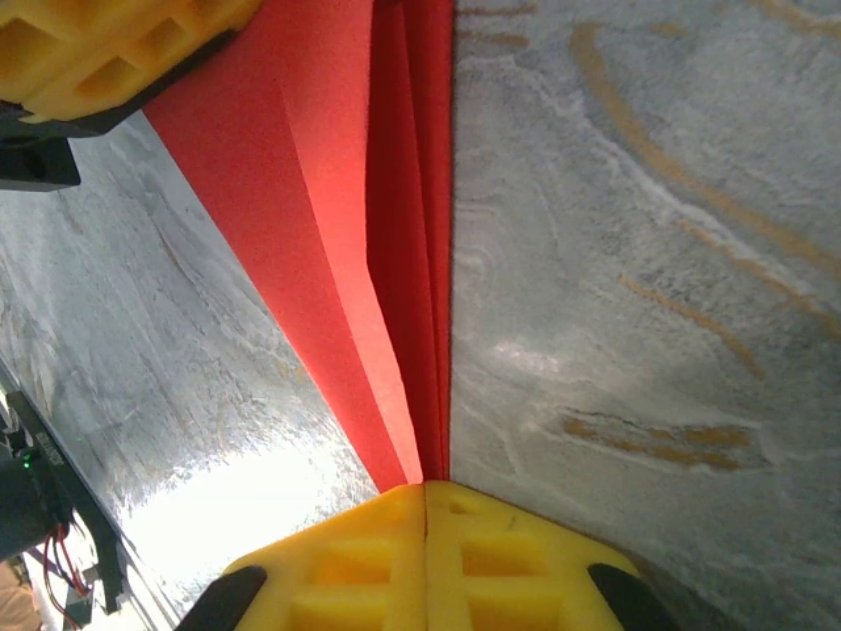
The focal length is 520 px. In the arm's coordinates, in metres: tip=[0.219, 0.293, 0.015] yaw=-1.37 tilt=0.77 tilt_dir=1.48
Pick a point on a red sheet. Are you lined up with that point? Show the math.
Red sheet: pixel (308, 137)
Going straight down, the gripper lands at: (437, 504)
Error right in the image ~ -0.027 m
Error up in the image ~ 0.067 m
Image right, in the arm's axes = (cos(yaw), sin(yaw)) = (cos(-1.37), sin(-1.37)) = (0.199, -0.980)
Image up, in the arm's axes = (-sin(yaw), cos(yaw)) = (0.980, 0.199)
Move = error right * image right + error up * image up = -0.027 * (0.199, -0.980) + 0.067 * (0.980, 0.199) = (0.060, 0.040) m
Goal = tip + move = (0.219, 0.293) + (0.060, 0.040) = (0.279, 0.333) m
Distance to move = sqrt(0.060**2 + 0.040**2) = 0.072 m
Lined up (within 0.02 m)? 0.072 >= 0.02, so no
